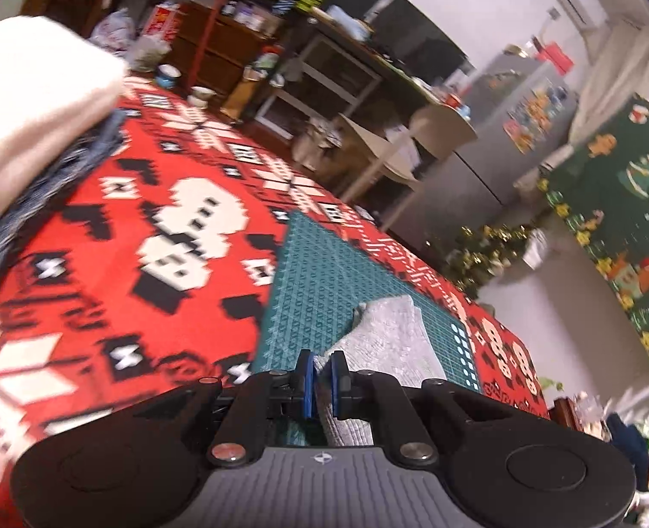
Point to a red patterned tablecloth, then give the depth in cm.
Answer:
(152,242), 18.7 cm

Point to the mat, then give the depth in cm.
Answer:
[315, 285], 26.8 cm

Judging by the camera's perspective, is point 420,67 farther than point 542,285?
Yes

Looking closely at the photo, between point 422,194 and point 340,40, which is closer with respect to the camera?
point 340,40

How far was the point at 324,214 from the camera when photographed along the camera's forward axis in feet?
1.219

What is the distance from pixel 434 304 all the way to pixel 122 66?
16.67 inches

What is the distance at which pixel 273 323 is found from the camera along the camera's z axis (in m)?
0.213

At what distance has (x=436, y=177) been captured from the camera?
1574mm

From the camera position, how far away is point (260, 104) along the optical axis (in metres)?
1.562

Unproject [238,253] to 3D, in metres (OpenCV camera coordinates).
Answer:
(-0.065, -0.008, 0.236)

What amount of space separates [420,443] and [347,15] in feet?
5.232

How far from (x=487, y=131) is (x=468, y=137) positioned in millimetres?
514

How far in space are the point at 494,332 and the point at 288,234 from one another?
43.1 cm

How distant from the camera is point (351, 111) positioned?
67.11 inches

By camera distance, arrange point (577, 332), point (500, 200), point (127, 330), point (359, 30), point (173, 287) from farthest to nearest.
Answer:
point (500, 200)
point (359, 30)
point (577, 332)
point (173, 287)
point (127, 330)

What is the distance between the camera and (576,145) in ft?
3.763

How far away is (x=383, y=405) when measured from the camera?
0.078 metres

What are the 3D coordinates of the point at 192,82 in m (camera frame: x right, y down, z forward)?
(-0.669, -0.940, 1.350)

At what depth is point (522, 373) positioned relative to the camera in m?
0.491
